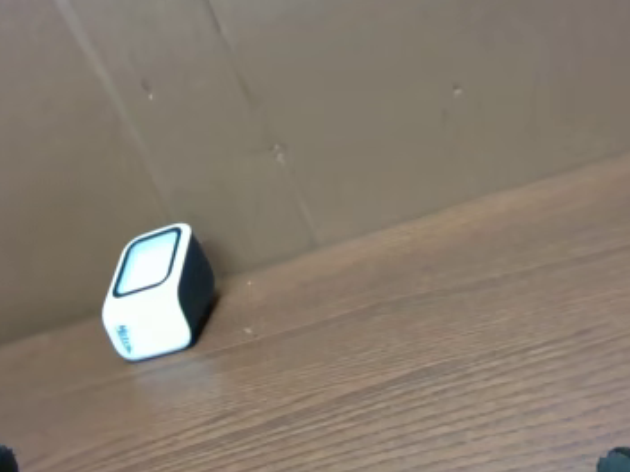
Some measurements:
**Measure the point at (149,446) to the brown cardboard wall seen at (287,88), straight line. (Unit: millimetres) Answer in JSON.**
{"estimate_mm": 359}

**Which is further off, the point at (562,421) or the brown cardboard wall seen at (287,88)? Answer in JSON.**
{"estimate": "brown cardboard wall seen at (287,88)"}

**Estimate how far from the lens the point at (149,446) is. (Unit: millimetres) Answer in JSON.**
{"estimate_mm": 445}

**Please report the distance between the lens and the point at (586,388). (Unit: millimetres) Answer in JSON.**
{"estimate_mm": 325}

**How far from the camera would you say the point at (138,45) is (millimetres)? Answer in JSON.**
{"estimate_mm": 597}

